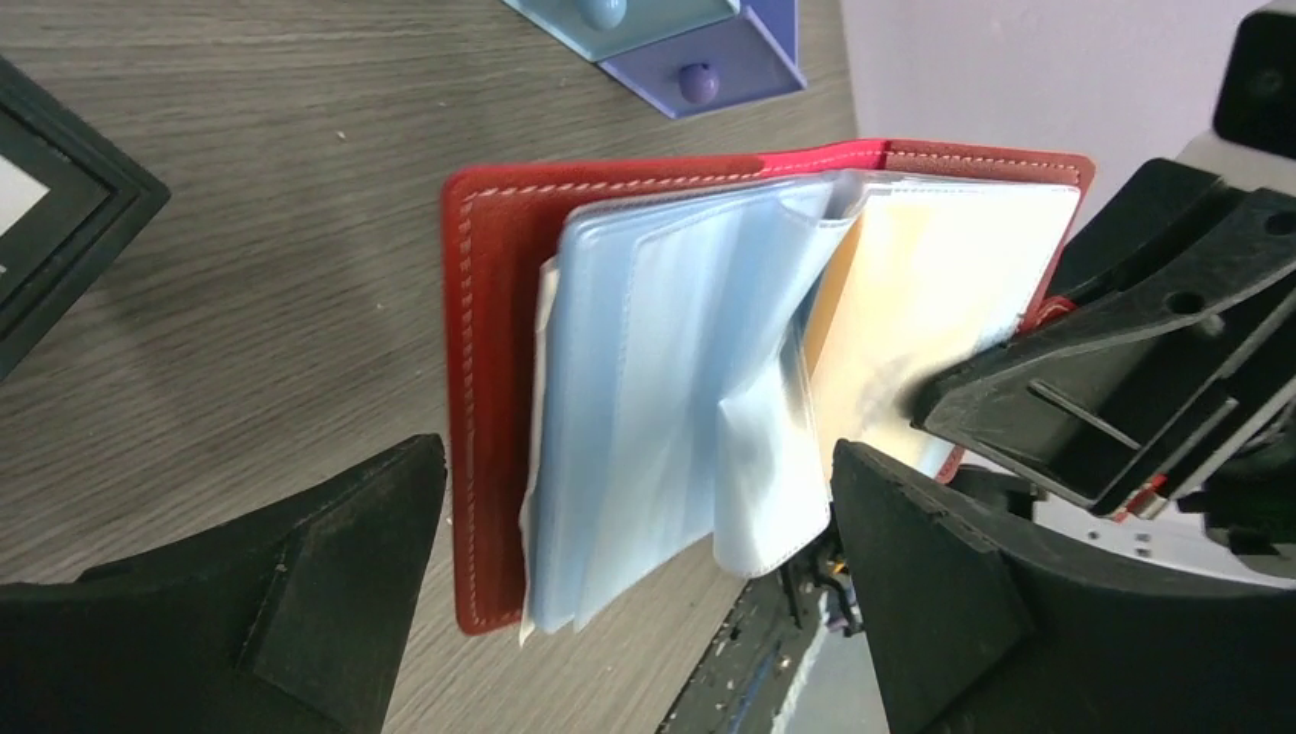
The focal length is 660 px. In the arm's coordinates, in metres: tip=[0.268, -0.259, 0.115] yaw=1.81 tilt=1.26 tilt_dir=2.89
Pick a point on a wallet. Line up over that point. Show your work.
Wallet: pixel (511, 205)
Where the gripper would land: (633, 449)
Gap right in the picture ≈ -0.054 m
Gap up in the picture ≈ 0.038 m
Picture right, in the arm's axes = (cos(yaw), sin(yaw)) = (cos(1.81), sin(1.81)) = (-0.237, 0.972)
Picture up, in the arm's axes = (-sin(yaw), cos(yaw)) = (-0.972, -0.237)
Move = gap right × picture right + gap up × picture up = -0.054 × (-0.237, 0.972) + 0.038 × (-0.972, -0.237) = (-0.024, -0.061) m
New position = tip + move = (0.268, -0.259) + (-0.024, -0.061) = (0.244, -0.320) m
Length of the move = √((-0.024)² + (-0.061)²) = 0.066 m
Already lined up (within 0.02 m)? 0.066 ≥ 0.02, so no
